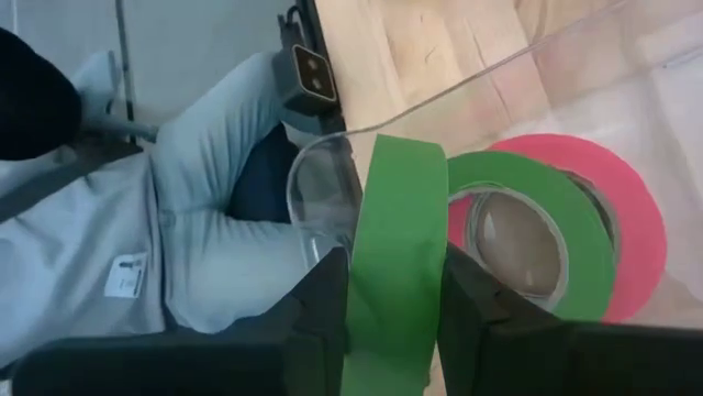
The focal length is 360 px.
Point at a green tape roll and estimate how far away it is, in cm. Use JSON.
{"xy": [401, 227], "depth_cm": 9.7}
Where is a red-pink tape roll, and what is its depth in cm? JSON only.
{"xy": [569, 153], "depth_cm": 19.5}
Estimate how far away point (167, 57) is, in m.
1.952
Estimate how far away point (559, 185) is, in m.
0.164
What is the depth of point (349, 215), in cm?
30.4
